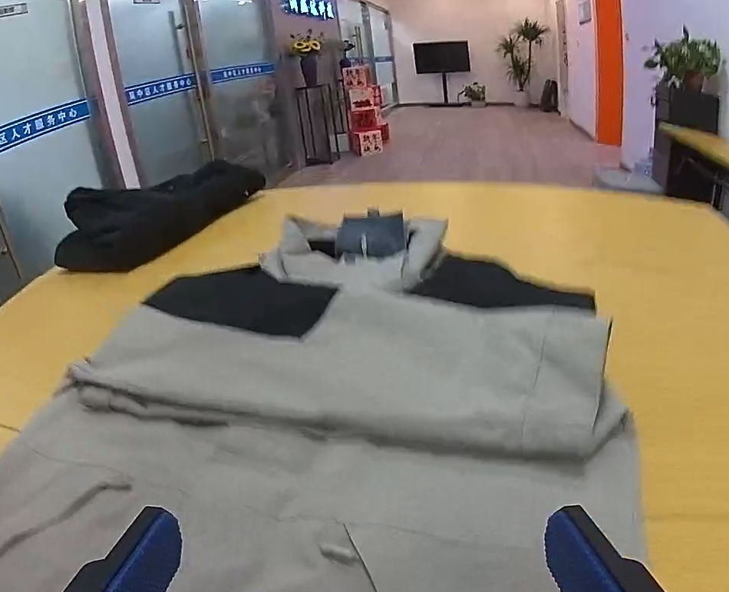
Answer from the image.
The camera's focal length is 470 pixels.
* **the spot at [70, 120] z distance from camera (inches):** 78.1
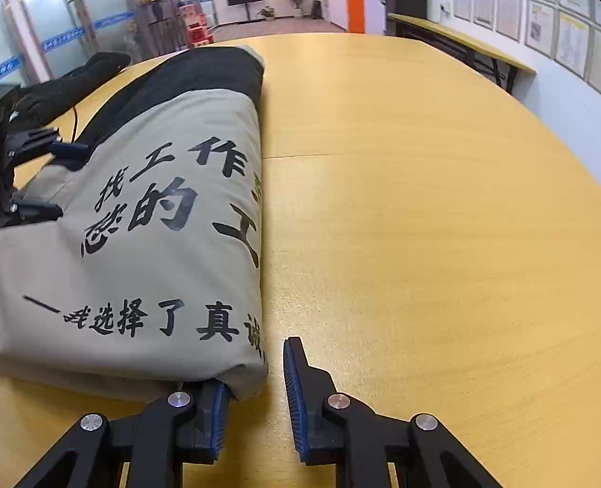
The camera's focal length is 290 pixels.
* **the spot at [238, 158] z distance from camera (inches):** 6.1
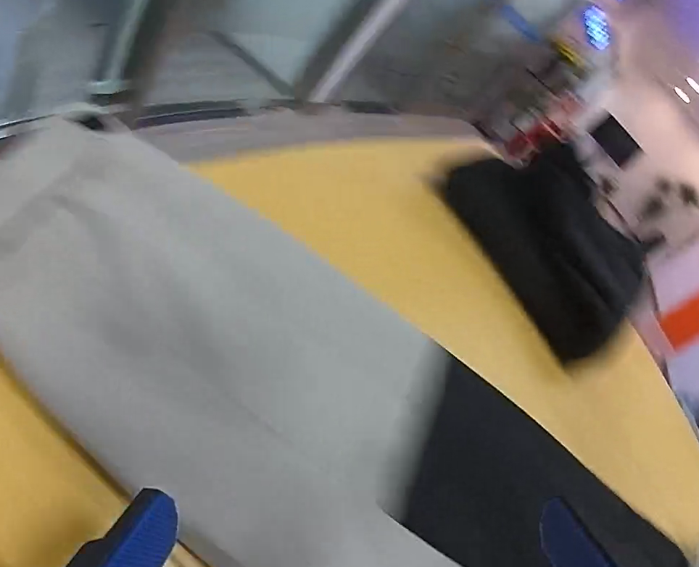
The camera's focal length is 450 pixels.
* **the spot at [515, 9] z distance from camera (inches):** 101.4
